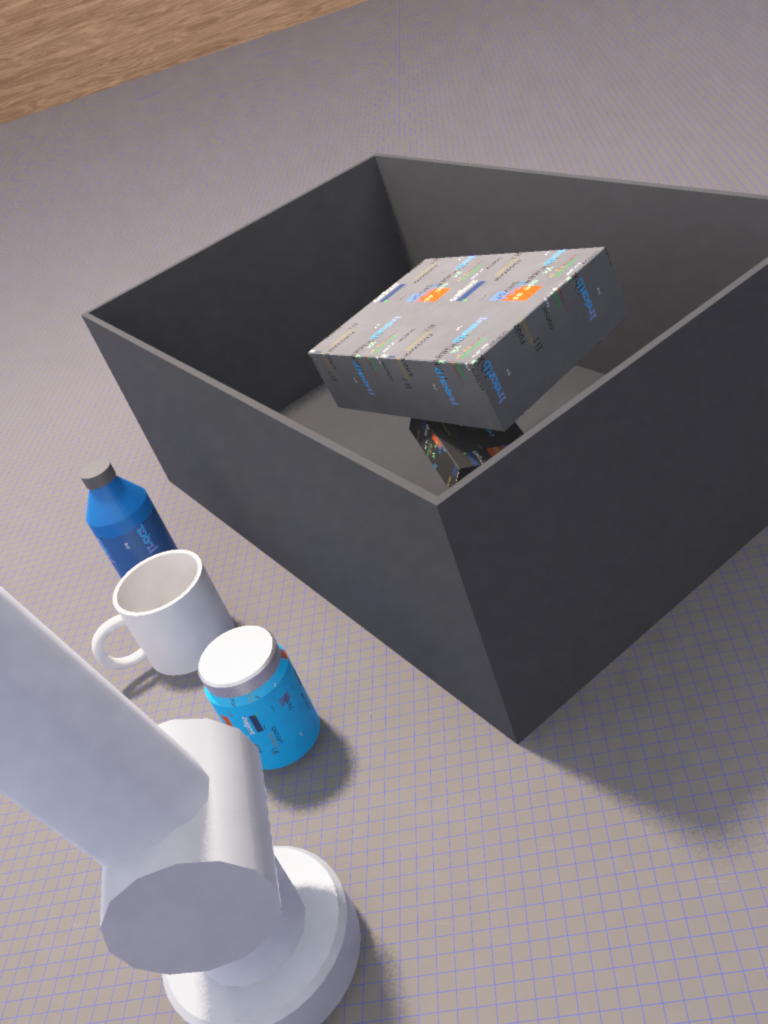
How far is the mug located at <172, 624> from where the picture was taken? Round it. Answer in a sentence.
It's 83 cm away.

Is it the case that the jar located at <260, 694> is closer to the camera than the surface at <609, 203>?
Yes

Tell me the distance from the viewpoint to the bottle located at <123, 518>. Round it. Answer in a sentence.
I'd say 90 cm.

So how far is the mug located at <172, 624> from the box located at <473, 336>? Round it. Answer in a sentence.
It's about 35 cm.

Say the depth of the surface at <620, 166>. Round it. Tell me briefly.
Around 149 cm.

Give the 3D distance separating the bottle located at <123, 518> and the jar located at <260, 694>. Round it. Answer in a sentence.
The distance is about 28 cm.

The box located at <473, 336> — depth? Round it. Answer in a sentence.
Its depth is about 72 cm.

